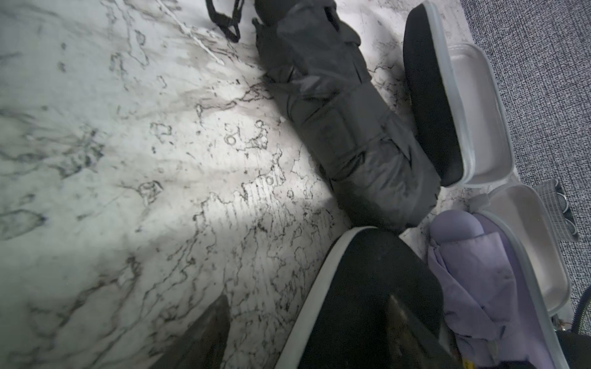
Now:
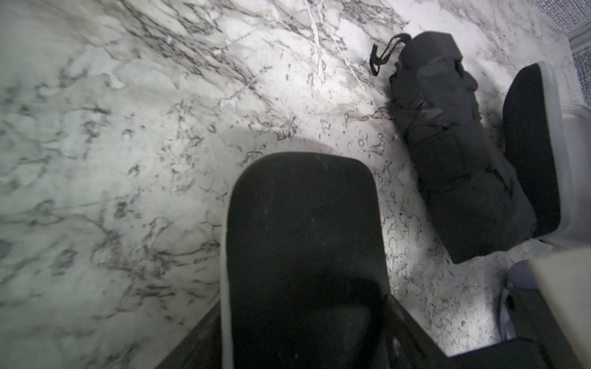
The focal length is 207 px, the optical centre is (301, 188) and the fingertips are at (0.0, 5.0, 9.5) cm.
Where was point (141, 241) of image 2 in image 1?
out of view
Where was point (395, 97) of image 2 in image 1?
[266, 68]
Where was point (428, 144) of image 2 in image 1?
[314, 124]
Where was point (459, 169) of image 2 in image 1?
[352, 149]
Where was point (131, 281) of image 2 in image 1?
out of view
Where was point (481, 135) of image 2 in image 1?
[370, 100]
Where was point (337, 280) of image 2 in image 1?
out of view
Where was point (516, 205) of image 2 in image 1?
[417, 176]
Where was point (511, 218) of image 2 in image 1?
[414, 190]
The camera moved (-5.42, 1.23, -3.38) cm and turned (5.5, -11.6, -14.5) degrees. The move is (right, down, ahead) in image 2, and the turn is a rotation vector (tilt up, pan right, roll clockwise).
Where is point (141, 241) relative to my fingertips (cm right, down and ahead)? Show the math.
In image 1: out of view, so can't triangulate
Estimated depth ≈ 9.0 cm
Right of the camera = (x - centre x) * depth / focal length = (141 - 301) * 9.0 / 207 = -7.0 cm
Down from the camera = (y - centre y) * depth / focal length = (241 - 188) * 9.0 / 207 = 2.3 cm
From the fingertips = (right, down, depth) - fingertips = (-7.0, 2.3, 9.0) - (0.0, 5.0, 9.5) = (-7.0, -2.7, -0.5) cm
Between the fingers? no
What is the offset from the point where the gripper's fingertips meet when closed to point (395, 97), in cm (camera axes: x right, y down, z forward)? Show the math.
In image 1: (266, 68)
Lens distortion: small
Without the rotation = (266, 68) rotated by (-5.5, 11.6, 14.5) degrees = (336, 94)
Disparity in x = 336 - 395 = -59 px
Pixels from centre = 336 - 301 = 35 px
Depth = (focal length * move right - pixels from centre * move ahead) / disparity = (207 * (-5.42) - 35 * (-3.38)) / (-59) = (-1121.94 - (-118.3)) / (-59) = -1003.64 / (-59) = 17.0 cm
Right of the camera ≈ 7.6 cm
Down from the camera ≈ -7.0 cm
From the fingertips = (right, down, depth) - fingertips = (7.6, -7.0, 17.0) - (0.0, 5.0, 9.5) = (7.6, -12.0, 7.5) cm
Between the fingers? no
